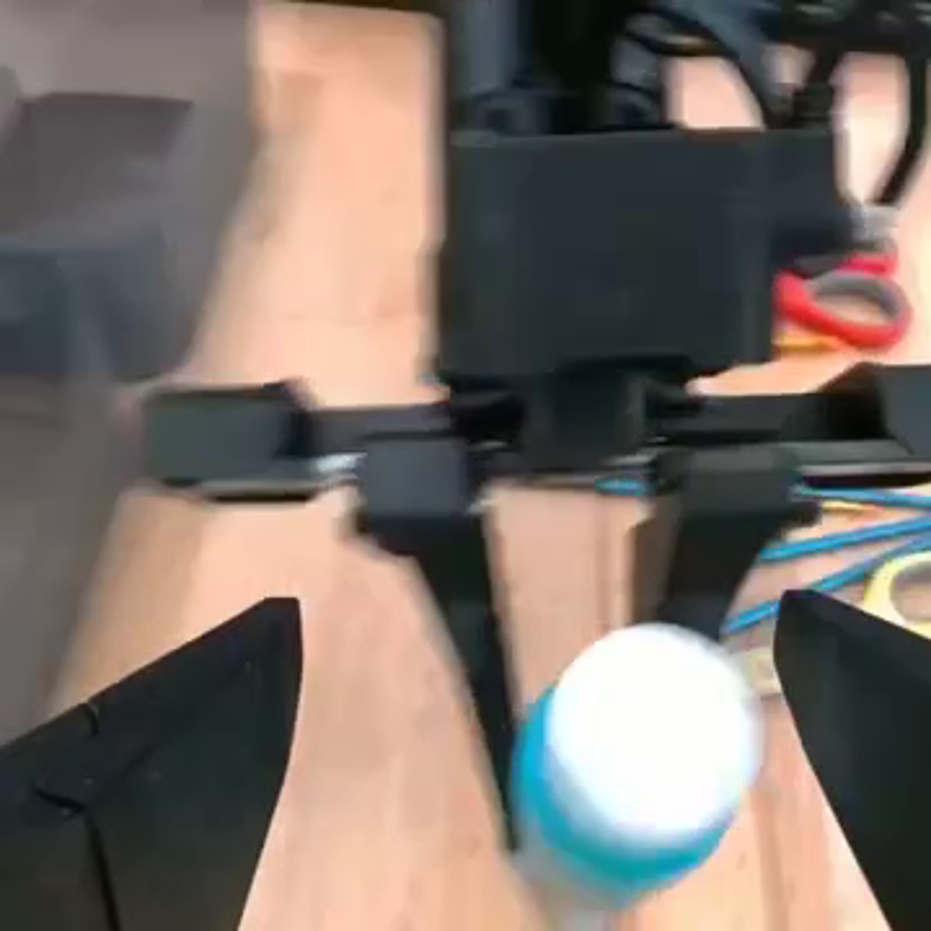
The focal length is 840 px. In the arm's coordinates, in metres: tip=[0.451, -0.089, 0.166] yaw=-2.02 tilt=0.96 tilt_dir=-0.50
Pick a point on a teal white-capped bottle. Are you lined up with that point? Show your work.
Teal white-capped bottle: pixel (637, 761)
Where the gripper would land if lowered straight down: (449, 861)
Error right in the image: about 0.012 m
Error up in the image: about -0.018 m (measured parallel to the ground, though from here the point appears above the landing spot)
Image right, in the arm's axes = (cos(yaw), sin(yaw)) = (cos(-2.02), sin(-2.02)) = (-0.434, -0.901)
Image up, in the arm's axes = (-sin(yaw), cos(yaw)) = (0.901, -0.434)
Move = error right * image right + error up * image up = 0.012 * (-0.434, -0.901) + (-0.018) * (0.901, -0.434) = (-0.021, -0.003) m
Target = tip + move = (0.451, -0.089) + (-0.021, -0.003) = (0.430, -0.092) m
Length of the move = sqrt((-0.021)^2 + (-0.003)^2) = 0.021 m
Lined up (within 0.02 m)? 0.021 >= 0.02, so no
